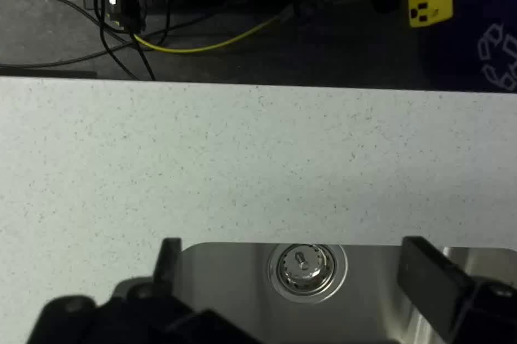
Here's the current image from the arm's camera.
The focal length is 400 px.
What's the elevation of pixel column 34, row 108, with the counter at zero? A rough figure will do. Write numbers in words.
zero inches
